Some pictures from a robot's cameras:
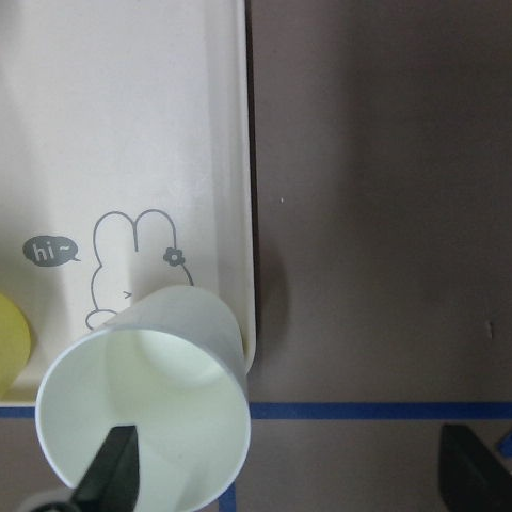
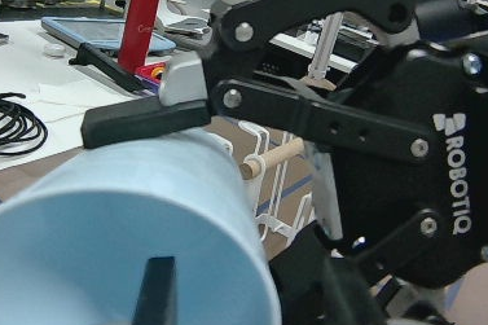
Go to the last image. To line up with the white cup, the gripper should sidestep left.
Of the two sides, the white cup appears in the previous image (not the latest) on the left.
